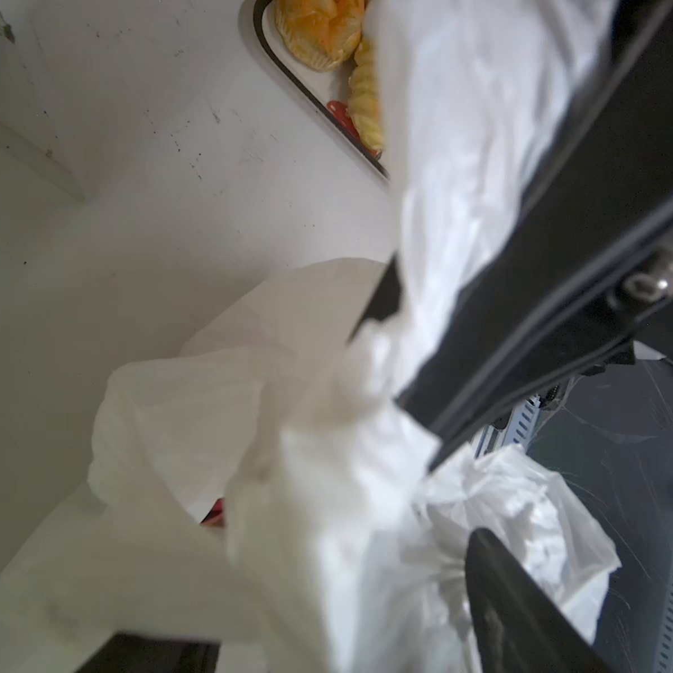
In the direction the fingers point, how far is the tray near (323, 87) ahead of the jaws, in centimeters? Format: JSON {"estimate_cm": 38.5}
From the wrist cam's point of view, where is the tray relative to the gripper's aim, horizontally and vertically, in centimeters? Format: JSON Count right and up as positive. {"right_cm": -2.2, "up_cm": 12.8}
